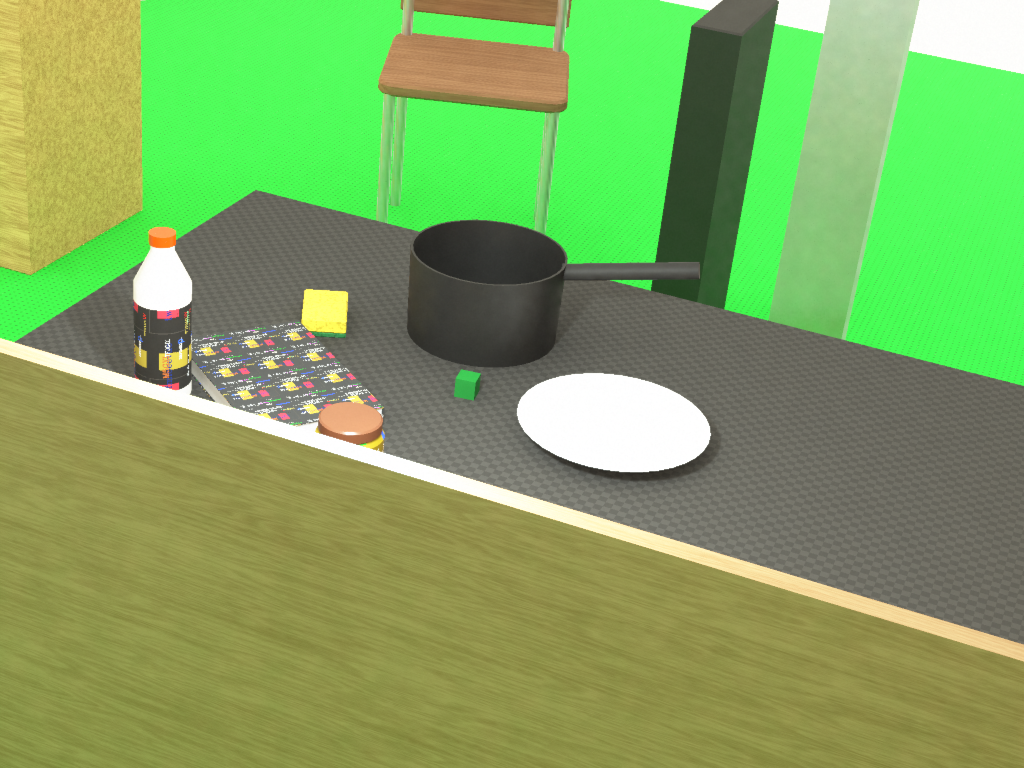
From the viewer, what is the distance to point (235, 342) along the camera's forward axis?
199.2 cm

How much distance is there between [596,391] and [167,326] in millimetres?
520

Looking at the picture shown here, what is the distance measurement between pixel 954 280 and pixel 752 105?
0.983 m

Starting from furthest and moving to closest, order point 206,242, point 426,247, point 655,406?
point 206,242, point 426,247, point 655,406

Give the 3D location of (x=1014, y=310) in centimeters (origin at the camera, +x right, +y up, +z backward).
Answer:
(125.9, 18.4, -410.9)

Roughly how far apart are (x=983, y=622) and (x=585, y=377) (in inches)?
22.70

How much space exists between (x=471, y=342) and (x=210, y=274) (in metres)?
0.406

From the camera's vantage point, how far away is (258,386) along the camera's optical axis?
1903 mm

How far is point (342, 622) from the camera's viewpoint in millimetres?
1348

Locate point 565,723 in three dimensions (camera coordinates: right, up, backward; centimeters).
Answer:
(4.3, -27.0, -130.4)

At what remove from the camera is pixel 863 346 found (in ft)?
7.240

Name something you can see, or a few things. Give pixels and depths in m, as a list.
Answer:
- book (275, 374): 1.932 m
- block (467, 384): 1.963 m

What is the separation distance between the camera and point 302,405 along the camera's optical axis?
187.5cm

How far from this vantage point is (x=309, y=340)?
6.613 ft

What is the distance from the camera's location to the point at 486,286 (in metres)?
1.992

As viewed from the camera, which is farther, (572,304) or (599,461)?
(572,304)

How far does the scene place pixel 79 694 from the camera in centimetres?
150.8

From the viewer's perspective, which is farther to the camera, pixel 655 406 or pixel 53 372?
pixel 655 406
